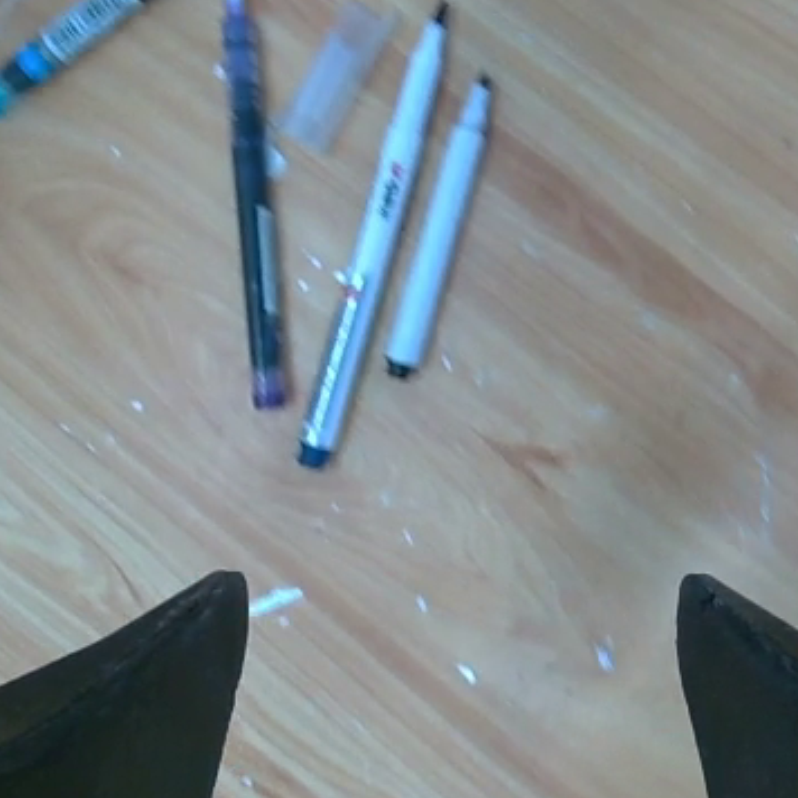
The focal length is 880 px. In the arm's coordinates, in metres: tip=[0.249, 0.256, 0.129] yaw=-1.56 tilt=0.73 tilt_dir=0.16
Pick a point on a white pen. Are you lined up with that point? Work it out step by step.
White pen: at (366, 274)
Where the gripper would land if it went straight down: (494, 486)
Error right in the image ~ -0.036 m
Error up in the image ~ 0.061 m
Image right, in the arm's axes = (cos(yaw), sin(yaw)) = (cos(-1.56), sin(-1.56)) = (0.011, -1.000)
Image up, in the arm's axes = (-sin(yaw), cos(yaw)) = (1.000, 0.011)
Move = error right * image right + error up * image up = -0.036 * (0.011, -1.000) + 0.061 * (1.000, 0.011) = (0.061, 0.037) m
Target = tip + move = (0.249, 0.256) + (0.061, 0.037) = (0.310, 0.293) m
Distance to move = sqrt(0.061**2 + 0.037**2) = 0.071 m
Lined up (within 0.02 m)? 0.071 >= 0.02, so no
